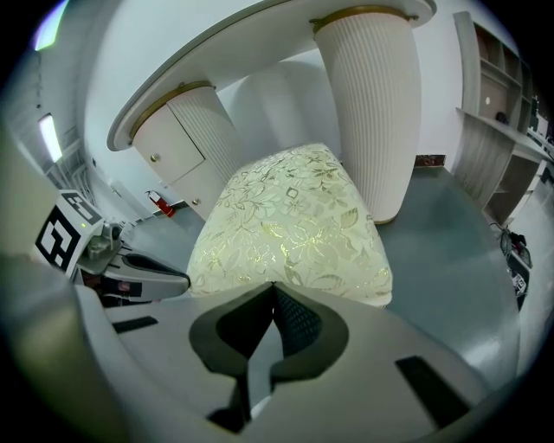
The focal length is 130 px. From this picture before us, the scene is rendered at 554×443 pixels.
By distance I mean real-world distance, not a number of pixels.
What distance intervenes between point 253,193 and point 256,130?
72.2 centimetres

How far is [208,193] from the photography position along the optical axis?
0.47 m

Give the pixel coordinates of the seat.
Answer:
(289, 225)

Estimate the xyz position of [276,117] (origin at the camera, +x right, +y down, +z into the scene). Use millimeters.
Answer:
(12, -580, 630)

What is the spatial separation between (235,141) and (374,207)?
0.61 meters

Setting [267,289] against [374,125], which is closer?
[267,289]

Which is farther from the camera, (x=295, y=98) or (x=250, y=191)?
(x=295, y=98)

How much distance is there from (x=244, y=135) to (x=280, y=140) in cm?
23.1

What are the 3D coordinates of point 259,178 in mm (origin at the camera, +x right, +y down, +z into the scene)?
(-27, -72, 222)

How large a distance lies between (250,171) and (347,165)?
385 mm

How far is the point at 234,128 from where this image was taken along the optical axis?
1.542ft

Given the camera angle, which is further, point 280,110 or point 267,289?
point 280,110

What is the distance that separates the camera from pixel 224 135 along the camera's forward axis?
0.41m

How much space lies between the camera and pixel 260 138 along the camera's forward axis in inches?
29.45

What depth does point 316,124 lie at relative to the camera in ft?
2.03

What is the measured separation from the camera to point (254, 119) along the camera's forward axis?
65.8 centimetres

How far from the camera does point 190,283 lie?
147 millimetres

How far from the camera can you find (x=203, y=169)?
0.41 meters
